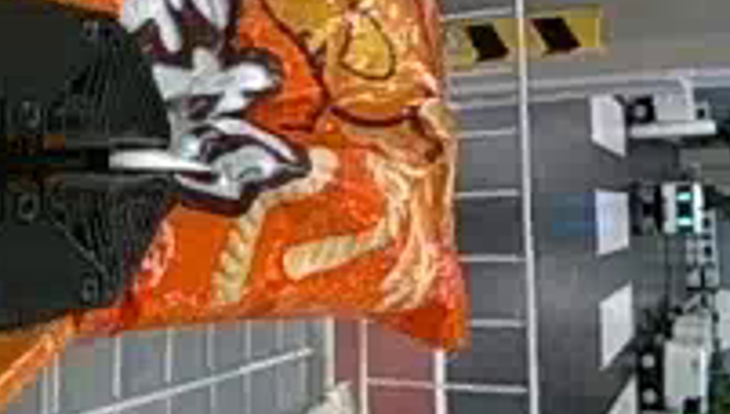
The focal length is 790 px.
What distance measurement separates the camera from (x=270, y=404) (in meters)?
0.321

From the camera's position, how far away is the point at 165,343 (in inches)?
10.71

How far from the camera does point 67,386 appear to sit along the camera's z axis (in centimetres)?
23.6

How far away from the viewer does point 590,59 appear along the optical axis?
191.3 centimetres

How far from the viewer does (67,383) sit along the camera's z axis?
23.6 centimetres

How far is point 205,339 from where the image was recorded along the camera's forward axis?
291 mm

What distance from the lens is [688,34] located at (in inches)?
70.96
